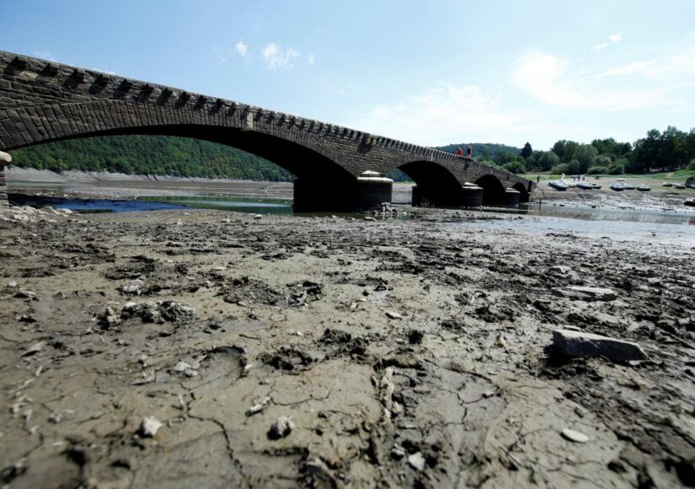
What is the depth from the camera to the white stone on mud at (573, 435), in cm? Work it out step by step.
Opposite edges: (560, 431), (588, 441)
Actual size parallel to the image plane ≈ 18.3 cm
Size in pixels = √((588 - 560)² + (441 - 431)²) = 30 px
Focal length ≈ 330 px
Depth = focal length × actual size / size in pixels = 330 × 18.3 / 30 = 201.3 cm
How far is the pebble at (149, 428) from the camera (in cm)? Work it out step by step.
Opposite edges: (138, 427), (162, 427)
Actual size parallel to the image plane ≈ 13.1 cm
Size in pixels = 162 - 138 = 24 px
Depth = focal length × actual size / size in pixels = 330 × 13.1 / 24 = 180.1 cm
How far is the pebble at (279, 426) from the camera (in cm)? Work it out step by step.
Opposite edges: (291, 418), (270, 439)
Actual size parallel to the image plane ≈ 16.9 cm
Size in pixels = √((291 - 270)² + (439 - 418)²) = 30 px
Depth = focal length × actual size / size in pixels = 330 × 16.9 / 30 = 185.9 cm
